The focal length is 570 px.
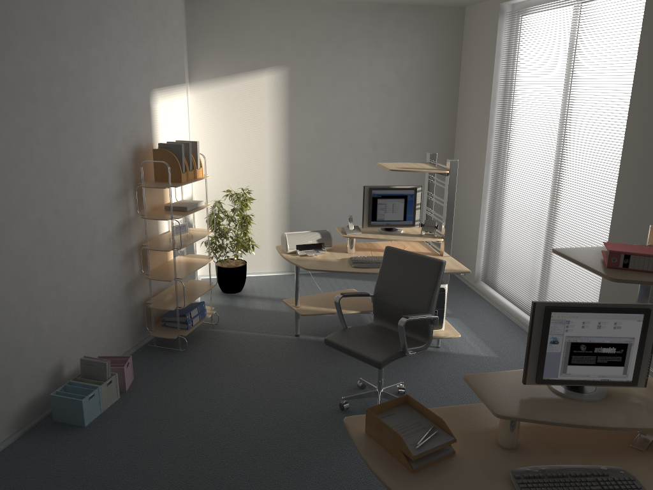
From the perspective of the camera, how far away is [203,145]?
19.9 feet

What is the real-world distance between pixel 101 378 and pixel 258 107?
11.0 feet

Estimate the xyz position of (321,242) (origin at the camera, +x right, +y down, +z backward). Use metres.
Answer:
(-0.05, -0.03, -4.97)

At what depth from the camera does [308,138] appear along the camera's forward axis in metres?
6.27

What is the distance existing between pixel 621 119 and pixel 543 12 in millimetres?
1633

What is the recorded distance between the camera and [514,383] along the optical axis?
2.51 meters

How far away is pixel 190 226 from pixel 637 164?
3.79m

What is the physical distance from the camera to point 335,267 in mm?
4570

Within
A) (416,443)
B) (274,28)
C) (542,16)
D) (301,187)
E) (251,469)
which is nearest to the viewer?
(416,443)

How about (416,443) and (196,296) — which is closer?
(416,443)

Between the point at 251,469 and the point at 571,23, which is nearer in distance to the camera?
the point at 251,469

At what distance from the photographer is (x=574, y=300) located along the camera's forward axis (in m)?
4.61

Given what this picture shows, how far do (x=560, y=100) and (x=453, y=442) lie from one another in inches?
144

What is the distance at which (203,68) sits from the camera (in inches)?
231

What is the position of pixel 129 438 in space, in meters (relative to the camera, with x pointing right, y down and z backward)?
(-1.23, 1.21, -3.54)

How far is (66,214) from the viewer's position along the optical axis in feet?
12.5

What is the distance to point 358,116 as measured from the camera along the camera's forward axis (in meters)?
6.31

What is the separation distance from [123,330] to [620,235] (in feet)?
12.5

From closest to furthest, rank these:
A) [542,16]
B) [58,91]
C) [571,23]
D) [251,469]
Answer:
[251,469], [58,91], [571,23], [542,16]

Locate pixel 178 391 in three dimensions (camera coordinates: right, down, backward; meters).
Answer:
(-1.07, 1.06, -4.09)

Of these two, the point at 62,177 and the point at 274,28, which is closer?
the point at 62,177

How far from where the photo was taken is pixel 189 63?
229 inches

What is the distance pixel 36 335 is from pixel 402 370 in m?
2.63
